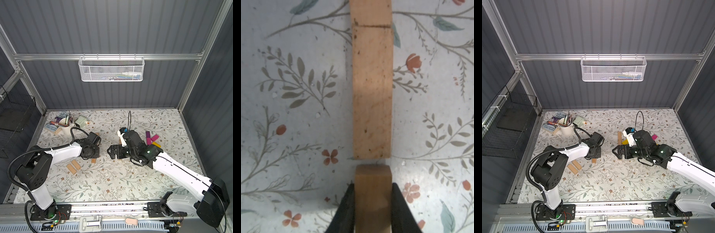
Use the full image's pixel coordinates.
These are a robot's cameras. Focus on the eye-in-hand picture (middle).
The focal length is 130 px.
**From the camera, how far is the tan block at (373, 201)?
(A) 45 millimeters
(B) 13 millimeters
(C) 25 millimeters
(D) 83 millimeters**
(D)

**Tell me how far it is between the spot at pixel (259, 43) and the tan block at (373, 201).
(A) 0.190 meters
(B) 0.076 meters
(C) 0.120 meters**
(C)

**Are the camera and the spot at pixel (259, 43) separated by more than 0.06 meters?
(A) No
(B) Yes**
(B)

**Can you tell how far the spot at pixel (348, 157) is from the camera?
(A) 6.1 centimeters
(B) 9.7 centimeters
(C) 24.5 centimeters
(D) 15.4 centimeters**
(B)

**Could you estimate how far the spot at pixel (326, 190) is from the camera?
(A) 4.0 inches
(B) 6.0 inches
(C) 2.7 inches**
(A)

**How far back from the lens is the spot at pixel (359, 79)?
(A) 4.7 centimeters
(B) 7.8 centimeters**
(B)

